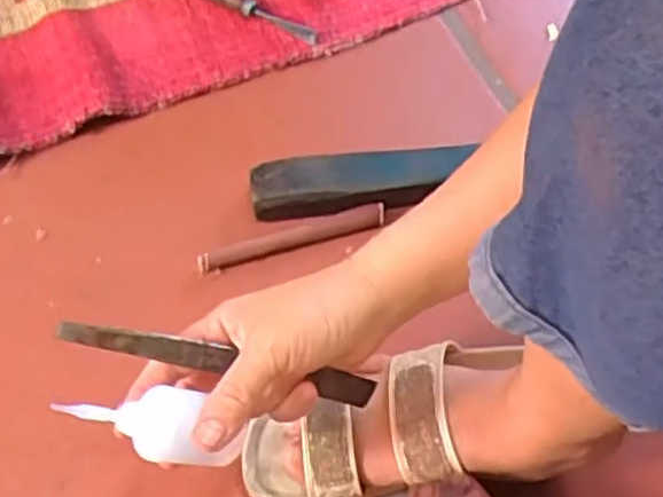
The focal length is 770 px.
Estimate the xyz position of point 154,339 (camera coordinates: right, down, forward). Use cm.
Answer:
(-8.9, 4.6, 38.8)

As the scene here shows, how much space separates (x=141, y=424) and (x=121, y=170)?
11.78 inches

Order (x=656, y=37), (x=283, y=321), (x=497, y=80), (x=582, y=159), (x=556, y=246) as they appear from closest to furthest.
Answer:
1. (x=656, y=37)
2. (x=582, y=159)
3. (x=556, y=246)
4. (x=283, y=321)
5. (x=497, y=80)

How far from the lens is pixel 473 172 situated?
405mm

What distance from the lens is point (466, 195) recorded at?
40.2cm

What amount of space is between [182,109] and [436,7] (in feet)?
0.836

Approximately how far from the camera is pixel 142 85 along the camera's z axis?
0.659 m

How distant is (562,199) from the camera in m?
0.228

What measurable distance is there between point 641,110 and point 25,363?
48.1 cm

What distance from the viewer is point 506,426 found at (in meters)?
0.430

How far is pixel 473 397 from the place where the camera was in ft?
1.530

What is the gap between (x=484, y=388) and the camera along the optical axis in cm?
46.9

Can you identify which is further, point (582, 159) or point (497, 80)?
point (497, 80)

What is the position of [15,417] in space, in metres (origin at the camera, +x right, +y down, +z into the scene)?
(-0.213, 0.114, 0.524)

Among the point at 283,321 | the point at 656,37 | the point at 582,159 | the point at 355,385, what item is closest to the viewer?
the point at 656,37

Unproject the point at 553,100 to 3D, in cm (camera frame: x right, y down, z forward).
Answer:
(6.2, -4.1, 21.5)

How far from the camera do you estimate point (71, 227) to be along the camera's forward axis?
586 millimetres

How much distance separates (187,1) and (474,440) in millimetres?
468

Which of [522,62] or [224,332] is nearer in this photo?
[224,332]

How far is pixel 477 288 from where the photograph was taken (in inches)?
11.93

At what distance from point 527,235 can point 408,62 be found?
0.467m

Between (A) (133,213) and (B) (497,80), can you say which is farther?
(B) (497,80)

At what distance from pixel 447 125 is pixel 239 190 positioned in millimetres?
199
